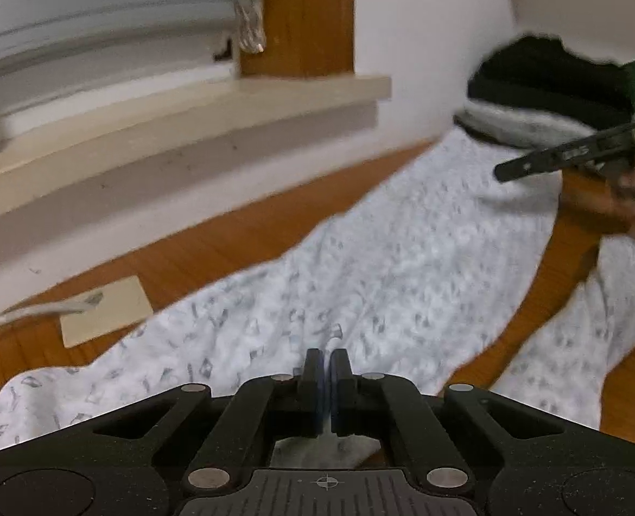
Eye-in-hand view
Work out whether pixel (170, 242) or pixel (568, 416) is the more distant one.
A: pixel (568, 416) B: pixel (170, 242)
B
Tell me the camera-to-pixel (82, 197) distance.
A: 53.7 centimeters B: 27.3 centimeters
B
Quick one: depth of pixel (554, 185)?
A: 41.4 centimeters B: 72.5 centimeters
A
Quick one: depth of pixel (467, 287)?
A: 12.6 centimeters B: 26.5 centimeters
B
